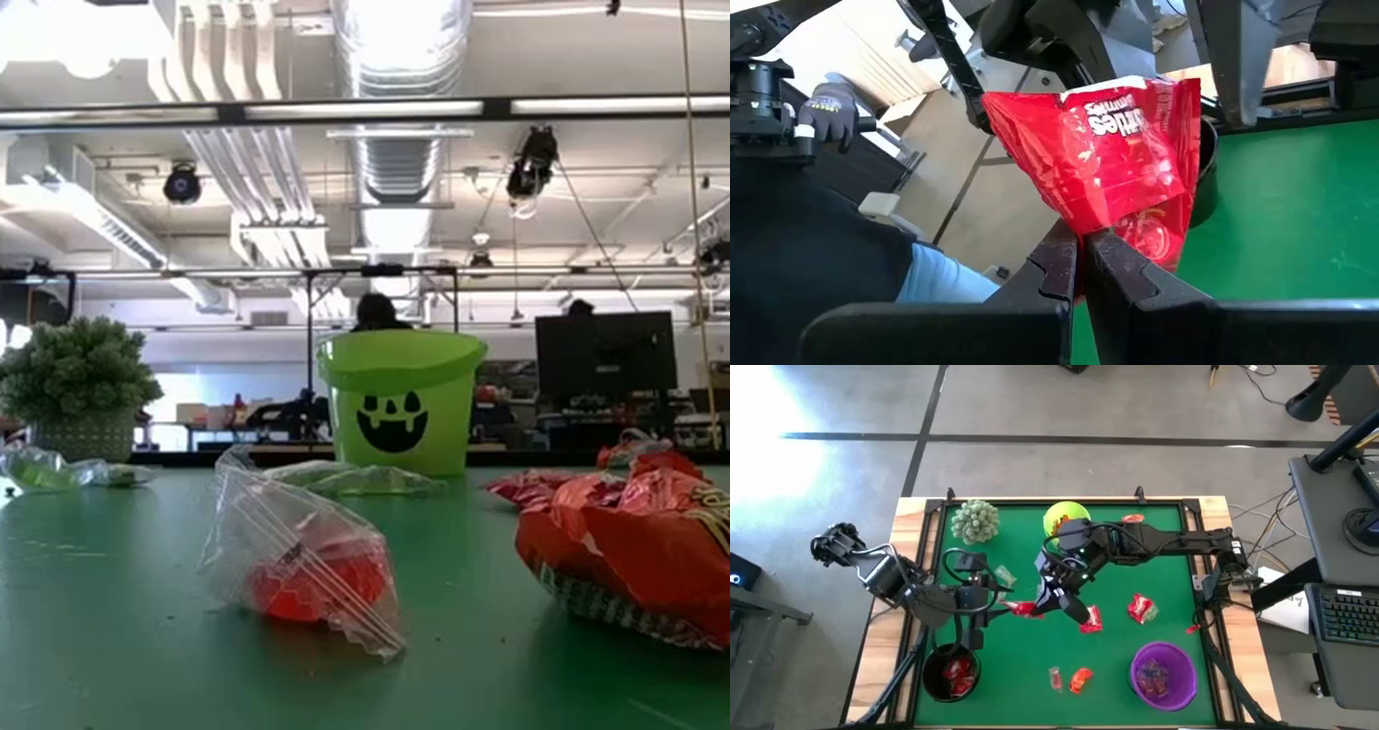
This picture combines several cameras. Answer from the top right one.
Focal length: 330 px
**Question:** what depth is the red candy bag at column 1107, row 161 at
Give it in m.
**Answer:** approx. 0.10 metres

**Question:** How far away from the viewer does pixel column 1158, row 128 sit in m?
**Answer:** approx. 0.11 metres

**Question:** How far off is pixel column 842, row 49 from whoever took this picture in m?
**Answer:** approx. 3.77 metres

**Question:** Measured from the camera, is pixel column 863, row 145 farther than pixel column 1088, row 347? Write 1 for yes and 0 for no.
**Answer:** 1

**Question:** I need to know which is nearer the camera, pixel column 1000, row 234 or pixel column 990, row 195.
**Answer:** pixel column 1000, row 234

**Question:** Pixel column 987, row 264 is how far from the camera in m?
**Answer:** approx. 1.88 metres

**Question:** Using depth, how far is pixel column 842, row 49 from the red candy bag at column 1107, row 161 in m?
**Answer:** approx. 4.65 metres

